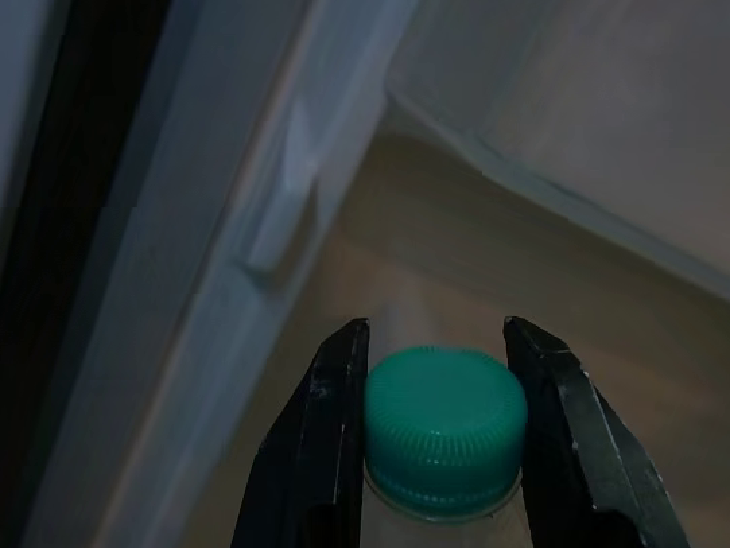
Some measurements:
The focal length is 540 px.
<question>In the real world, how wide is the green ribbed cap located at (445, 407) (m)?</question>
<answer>I'd say 0.024m.</answer>
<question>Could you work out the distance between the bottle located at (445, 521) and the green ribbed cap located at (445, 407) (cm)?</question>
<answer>Roughly 1.8cm.</answer>
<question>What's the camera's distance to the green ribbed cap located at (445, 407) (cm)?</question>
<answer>That's 8.2cm.</answer>
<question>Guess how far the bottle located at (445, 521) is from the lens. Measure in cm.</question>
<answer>About 8.2cm.</answer>
